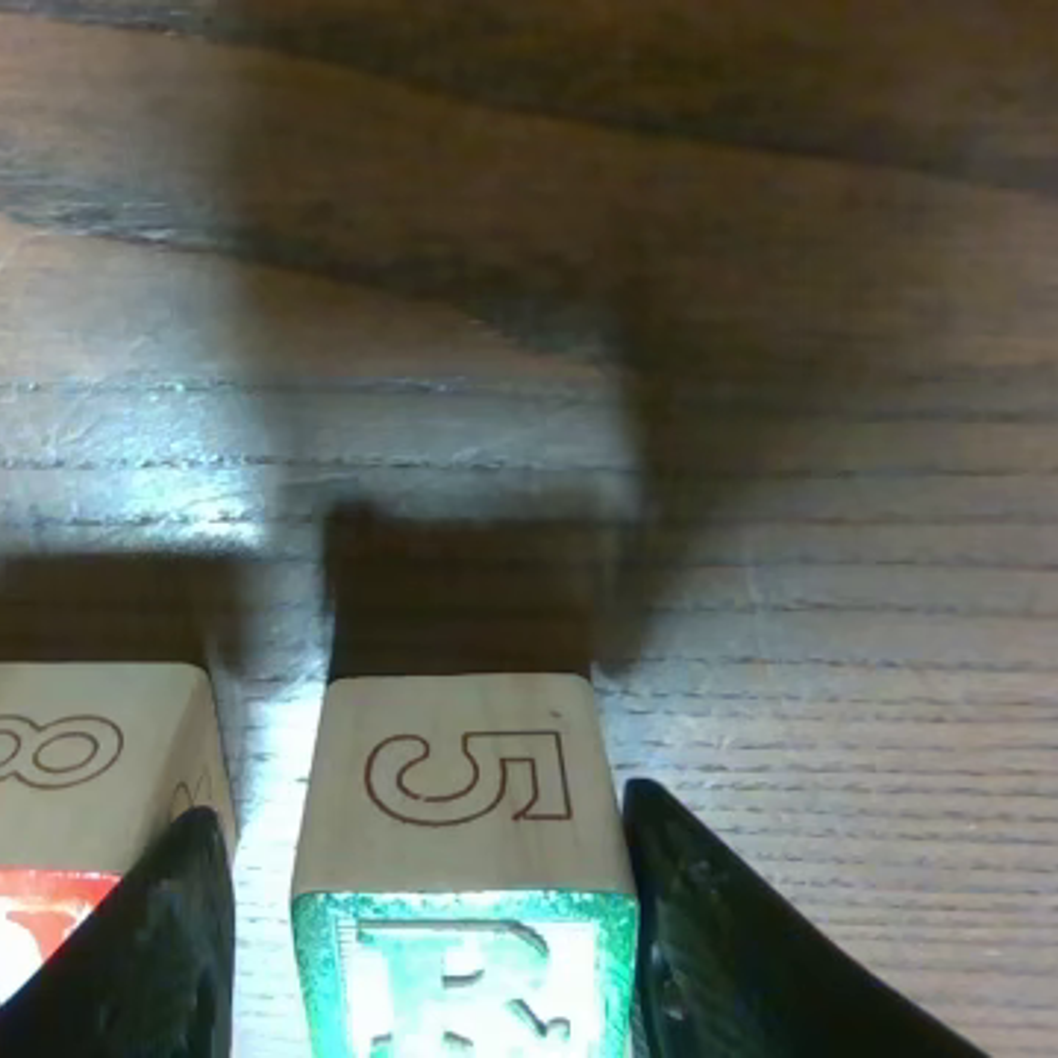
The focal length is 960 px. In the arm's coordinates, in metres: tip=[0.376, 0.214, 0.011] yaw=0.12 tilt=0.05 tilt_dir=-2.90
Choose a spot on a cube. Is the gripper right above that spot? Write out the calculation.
Cube: at (459, 856)
Spot straight below the gripper: (394, 875)
Offset right in the image: about 0.005 m
Offset up in the image: about 0.010 m
Image right, in the arm's axes = (cos(yaw), sin(yaw)) = (cos(0.12), sin(0.12)) = (0.993, 0.120)
Image up, in the arm's axes = (-sin(yaw), cos(yaw)) = (-0.120, 0.993)
Move = offset right * image right + offset up * image up = 0.005 * (0.993, 0.120) + 0.010 * (-0.120, 0.993) = (0.004, 0.011) m
New position = tip + move = (0.376, 0.214) + (0.004, 0.011) = (0.380, 0.225) m
Length of the move = sqrt(0.004^2 + 0.011^2) = 0.012 m
Lined up (within 0.02 m)? 0.012 < 0.02, so yes
